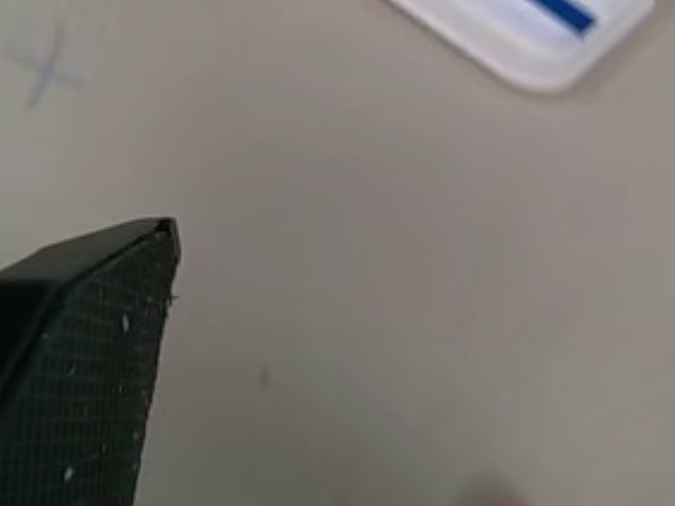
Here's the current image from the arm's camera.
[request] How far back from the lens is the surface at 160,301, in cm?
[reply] 10.1 cm
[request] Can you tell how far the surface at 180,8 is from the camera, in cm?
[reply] 28.2 cm
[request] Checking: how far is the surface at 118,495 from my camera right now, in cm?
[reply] 8.7 cm
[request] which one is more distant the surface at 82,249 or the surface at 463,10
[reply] the surface at 463,10
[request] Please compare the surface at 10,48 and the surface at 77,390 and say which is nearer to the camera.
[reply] the surface at 77,390
